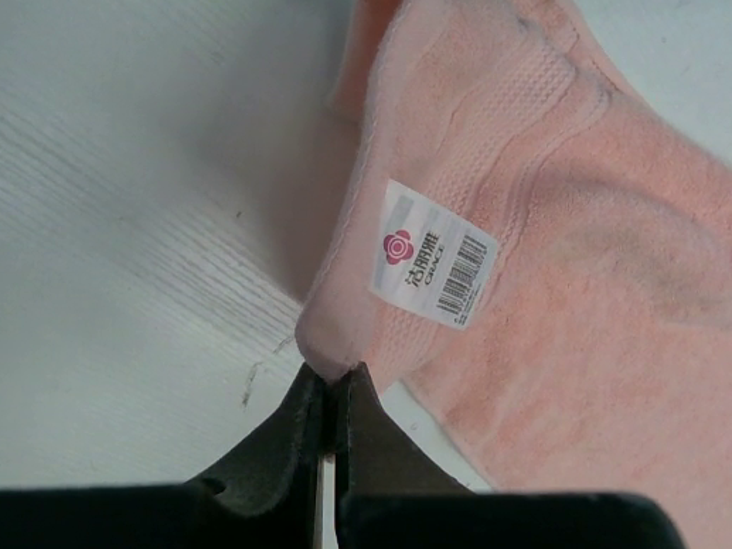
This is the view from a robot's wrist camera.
i need the depth for the surface at (271, 420)
Use a full sentence. Answer: The camera is separated from the surface at (271, 420) by 10.3 centimeters.
Could you tell me how far apart the surface at (24, 115) and the surface at (591, 27) really are? Use a full sentence. Answer: The actual distance between the surface at (24, 115) and the surface at (591, 27) is close to 24.1 centimeters.
distance camera the surface at (248, 327)
Use a full sentence. Answer: Relative to the camera, the surface at (248, 327) sits at a depth of 25.2 centimeters.
The surface at (336, 173) or the surface at (24, 115): which one is farther away from the camera? Use a full sentence. Answer: Looking at the surface at (336, 173) and the surface at (24, 115), the one further back is the surface at (336, 173).
From where the camera sits, does the surface at (418, 75) lie nearer than the surface at (591, 27)? Reply YES or NO. Answer: YES
